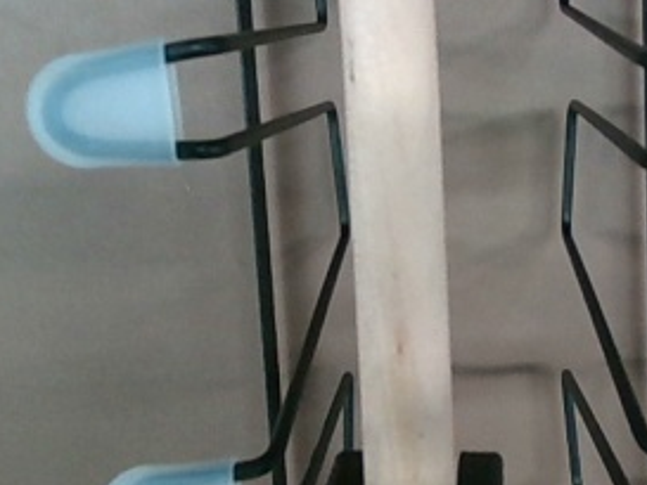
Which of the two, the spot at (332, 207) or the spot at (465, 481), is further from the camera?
spot at (332, 207)
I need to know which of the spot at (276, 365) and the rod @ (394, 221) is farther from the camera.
spot at (276, 365)
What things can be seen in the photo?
Bent black wires, translucent light blue caps on some of them, a pale upright bar and a grey surface behind.
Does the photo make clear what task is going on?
No, it shows a wire frame and a pale bar up close, but no clear action can be made out.
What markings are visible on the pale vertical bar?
It has a few faint brownish spots and smudges on its surface.
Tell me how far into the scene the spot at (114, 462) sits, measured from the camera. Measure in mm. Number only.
347
